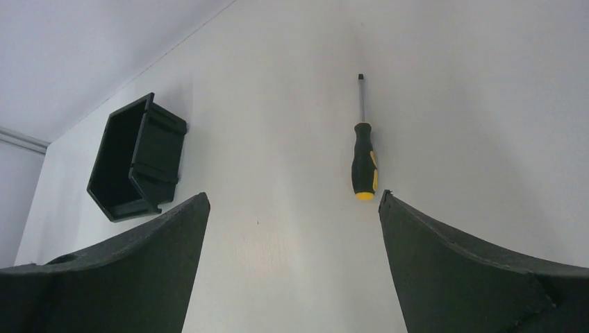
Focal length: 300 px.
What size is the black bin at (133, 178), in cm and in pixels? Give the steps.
Physical size: about 18.3 cm
Edge pixels: (122, 220), (156, 104)
Size in the image = sqrt((156 - 122)^2 + (220 - 104)^2) = 121 px
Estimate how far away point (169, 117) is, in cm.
46.8
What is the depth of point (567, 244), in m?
0.209
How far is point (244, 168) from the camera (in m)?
0.396
